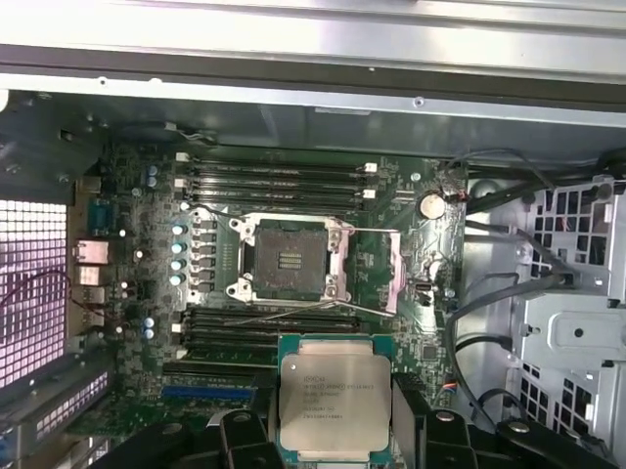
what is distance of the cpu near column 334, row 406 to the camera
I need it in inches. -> 5.7 inches
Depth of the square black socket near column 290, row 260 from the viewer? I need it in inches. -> 12.7 inches
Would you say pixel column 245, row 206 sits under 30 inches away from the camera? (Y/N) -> Y
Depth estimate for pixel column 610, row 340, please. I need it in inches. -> 9.7 inches
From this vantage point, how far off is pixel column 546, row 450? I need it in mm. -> 93 millimetres
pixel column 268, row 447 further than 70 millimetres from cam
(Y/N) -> Y
